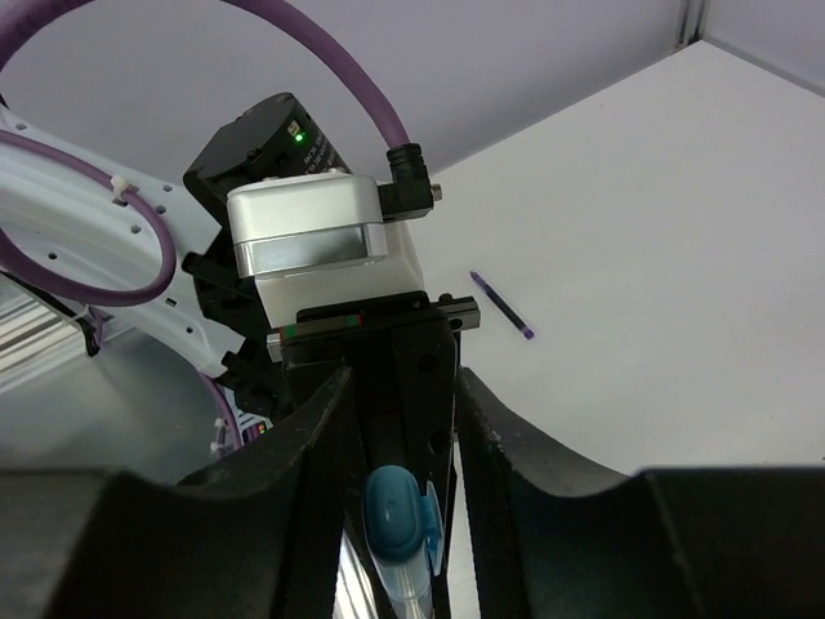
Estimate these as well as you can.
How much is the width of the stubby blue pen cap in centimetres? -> 1.3 centimeters
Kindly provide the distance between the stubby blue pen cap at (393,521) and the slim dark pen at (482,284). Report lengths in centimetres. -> 49.1 centimeters
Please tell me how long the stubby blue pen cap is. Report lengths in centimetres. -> 2.2 centimeters
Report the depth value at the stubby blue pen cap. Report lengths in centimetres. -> 11.6 centimeters
